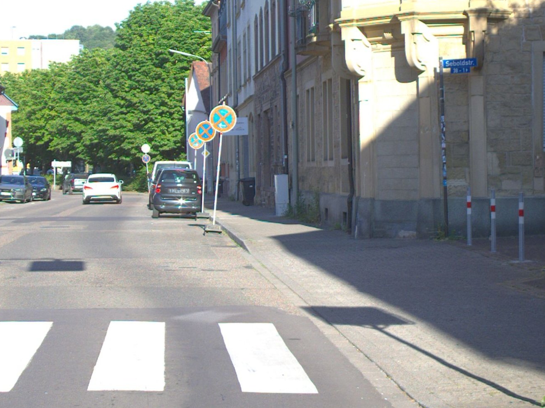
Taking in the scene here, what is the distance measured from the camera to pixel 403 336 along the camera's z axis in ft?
41.9

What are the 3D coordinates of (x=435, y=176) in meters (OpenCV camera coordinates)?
(2.95, -0.49, 26.01)

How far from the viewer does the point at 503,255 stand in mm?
21402

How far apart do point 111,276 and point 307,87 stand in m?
19.1

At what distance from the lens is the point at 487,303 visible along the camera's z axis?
14.9 meters

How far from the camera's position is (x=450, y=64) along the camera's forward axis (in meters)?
25.8

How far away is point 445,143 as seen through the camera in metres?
25.8

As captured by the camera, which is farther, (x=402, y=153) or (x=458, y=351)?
(x=402, y=153)

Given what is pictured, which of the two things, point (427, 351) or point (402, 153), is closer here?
point (427, 351)

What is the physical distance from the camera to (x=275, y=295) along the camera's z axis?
16630 mm

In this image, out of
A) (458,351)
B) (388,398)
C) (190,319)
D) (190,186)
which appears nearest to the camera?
(388,398)

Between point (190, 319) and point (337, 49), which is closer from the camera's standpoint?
point (190, 319)

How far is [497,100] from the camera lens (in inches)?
1017

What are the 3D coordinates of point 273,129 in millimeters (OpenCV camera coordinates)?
(36, -2644, 50807)

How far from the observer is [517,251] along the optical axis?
862 inches

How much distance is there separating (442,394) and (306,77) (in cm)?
2846

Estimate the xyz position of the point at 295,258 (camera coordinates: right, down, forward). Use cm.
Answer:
(37, 87, 2296)

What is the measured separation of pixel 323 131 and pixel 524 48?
1088cm

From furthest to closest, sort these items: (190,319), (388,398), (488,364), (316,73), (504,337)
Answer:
(316,73)
(190,319)
(504,337)
(488,364)
(388,398)

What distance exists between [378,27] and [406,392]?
17.4m

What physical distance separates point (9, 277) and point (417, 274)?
18.1 ft

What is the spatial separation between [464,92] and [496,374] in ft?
52.4

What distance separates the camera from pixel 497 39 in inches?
1010
